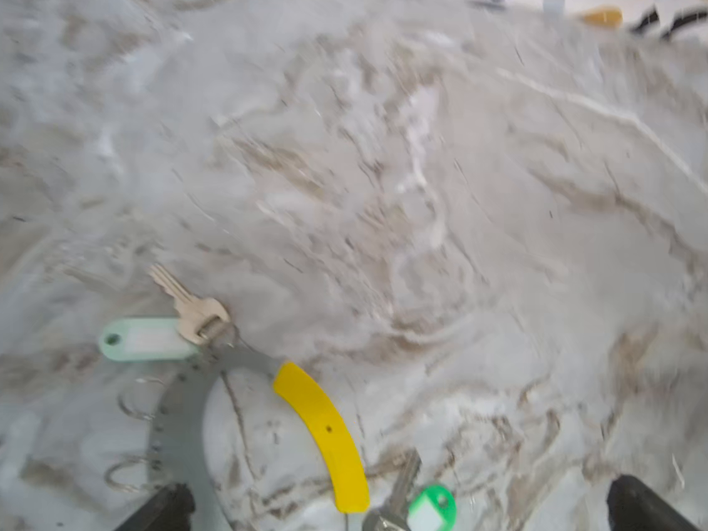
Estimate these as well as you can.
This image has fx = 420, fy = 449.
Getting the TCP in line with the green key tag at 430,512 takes 2.1 centimetres right and 12.2 centimetres down.
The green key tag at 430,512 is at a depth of 22.5 centimetres.
